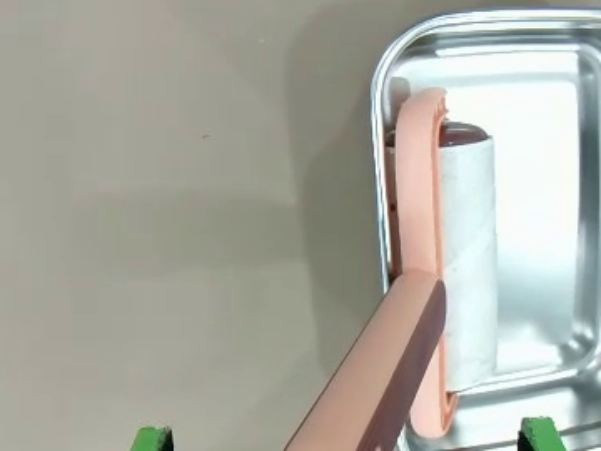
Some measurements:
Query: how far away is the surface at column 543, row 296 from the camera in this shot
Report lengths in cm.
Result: Its depth is about 27.1 cm.
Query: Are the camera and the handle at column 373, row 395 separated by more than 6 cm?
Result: Yep
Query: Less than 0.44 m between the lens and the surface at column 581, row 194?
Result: Yep
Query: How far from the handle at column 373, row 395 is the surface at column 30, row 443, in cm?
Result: I'd say 23.8 cm.
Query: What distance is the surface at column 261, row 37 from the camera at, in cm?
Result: Its depth is about 24.0 cm.
